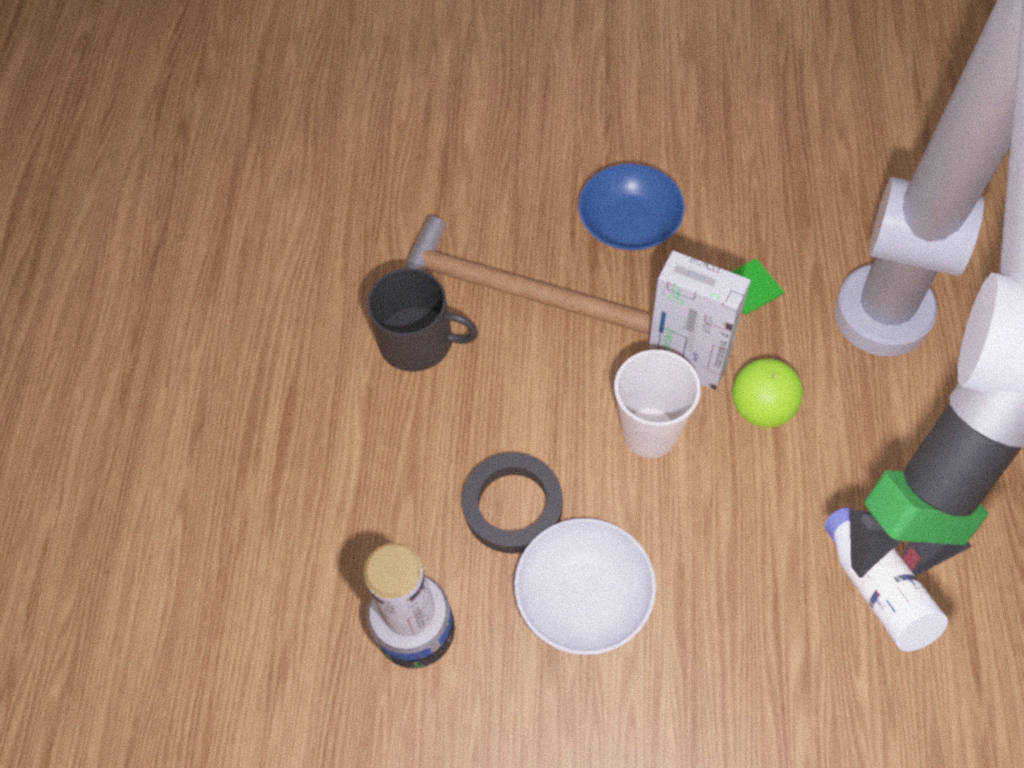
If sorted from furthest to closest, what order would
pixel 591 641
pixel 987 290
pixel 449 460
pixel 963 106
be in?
pixel 449 460
pixel 591 641
pixel 963 106
pixel 987 290

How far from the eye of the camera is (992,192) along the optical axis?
146.1 centimetres

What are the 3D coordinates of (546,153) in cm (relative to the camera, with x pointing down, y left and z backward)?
(-30.5, -4.6, -151.7)

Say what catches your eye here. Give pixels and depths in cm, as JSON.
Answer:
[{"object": "can", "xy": [400, 589], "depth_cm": 103.4}, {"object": "mug", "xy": [410, 312], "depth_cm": 140.5}]

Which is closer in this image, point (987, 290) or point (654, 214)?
point (987, 290)

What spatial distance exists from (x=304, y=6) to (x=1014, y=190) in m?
1.14

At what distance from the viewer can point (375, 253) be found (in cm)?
145.3

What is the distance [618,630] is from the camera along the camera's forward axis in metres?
1.20

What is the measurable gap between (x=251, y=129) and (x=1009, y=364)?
1.08 m

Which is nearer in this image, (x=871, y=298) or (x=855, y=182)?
(x=871, y=298)

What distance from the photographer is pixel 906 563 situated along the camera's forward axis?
0.96 metres

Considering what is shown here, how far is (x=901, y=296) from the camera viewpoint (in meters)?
1.28

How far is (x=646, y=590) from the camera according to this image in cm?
120.8

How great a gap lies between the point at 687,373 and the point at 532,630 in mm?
322

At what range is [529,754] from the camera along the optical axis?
116.0 centimetres

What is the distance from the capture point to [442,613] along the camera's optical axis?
1160 mm

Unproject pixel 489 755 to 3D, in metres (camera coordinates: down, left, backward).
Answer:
(0.376, 0.023, -1.161)

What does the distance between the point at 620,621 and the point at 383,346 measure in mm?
418
